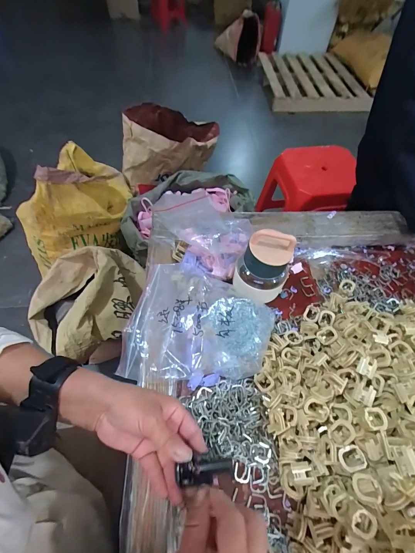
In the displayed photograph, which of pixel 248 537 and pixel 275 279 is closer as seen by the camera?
pixel 248 537

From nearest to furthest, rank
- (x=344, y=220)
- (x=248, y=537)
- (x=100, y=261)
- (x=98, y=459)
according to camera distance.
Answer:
(x=248, y=537) → (x=98, y=459) → (x=344, y=220) → (x=100, y=261)

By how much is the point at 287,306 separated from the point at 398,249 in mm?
260

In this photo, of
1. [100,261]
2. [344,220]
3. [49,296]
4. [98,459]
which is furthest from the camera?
[49,296]

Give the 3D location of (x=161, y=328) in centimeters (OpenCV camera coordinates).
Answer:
(-6.1, 7.0, 35.4)

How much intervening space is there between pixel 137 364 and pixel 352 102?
8.096ft

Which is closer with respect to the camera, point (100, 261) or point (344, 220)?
point (344, 220)

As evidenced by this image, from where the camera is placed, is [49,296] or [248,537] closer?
[248,537]

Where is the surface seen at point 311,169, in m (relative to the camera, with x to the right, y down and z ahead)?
(0.394, -0.408, 1.003)

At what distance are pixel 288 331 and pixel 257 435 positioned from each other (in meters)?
0.147

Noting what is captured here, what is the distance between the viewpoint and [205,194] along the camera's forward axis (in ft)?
3.080

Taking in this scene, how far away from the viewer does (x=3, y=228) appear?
1.370 m

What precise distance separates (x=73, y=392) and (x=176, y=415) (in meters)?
0.109

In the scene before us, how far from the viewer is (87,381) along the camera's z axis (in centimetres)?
27.7

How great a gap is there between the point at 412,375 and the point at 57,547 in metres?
0.403

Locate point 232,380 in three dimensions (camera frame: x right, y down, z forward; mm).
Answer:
(33, 138, 353)

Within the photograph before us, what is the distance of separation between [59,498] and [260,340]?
0.965 ft

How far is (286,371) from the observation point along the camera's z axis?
1.136 feet

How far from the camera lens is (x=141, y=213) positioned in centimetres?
90.1

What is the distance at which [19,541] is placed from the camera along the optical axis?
0.648 feet

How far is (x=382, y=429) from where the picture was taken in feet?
0.878

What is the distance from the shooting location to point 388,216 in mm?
488

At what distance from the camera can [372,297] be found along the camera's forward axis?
438 millimetres
